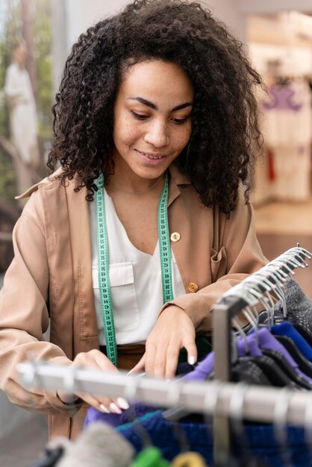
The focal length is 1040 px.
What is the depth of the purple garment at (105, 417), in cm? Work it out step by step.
Endpoints: (85, 416), (120, 417)
Actual span ≈ 4.7 cm
Apparent span = √((120 - 85)² + (417 - 416)²) = 35 px
Depth = focal length · actual span / apparent span = 1040 · 4.7 / 35 = 139.7 cm
